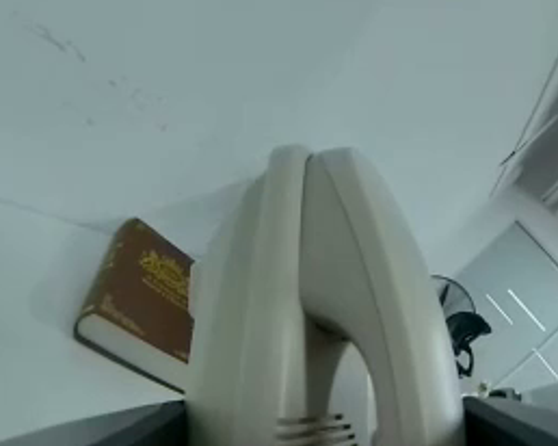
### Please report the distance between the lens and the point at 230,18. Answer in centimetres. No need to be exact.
35 cm.

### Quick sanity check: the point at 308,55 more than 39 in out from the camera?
No.

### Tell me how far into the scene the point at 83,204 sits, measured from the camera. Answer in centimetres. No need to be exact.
42 cm.

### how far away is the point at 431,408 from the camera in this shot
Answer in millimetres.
76 mm.

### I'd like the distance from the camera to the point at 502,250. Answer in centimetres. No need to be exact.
287 cm.

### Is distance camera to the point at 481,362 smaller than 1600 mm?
No.

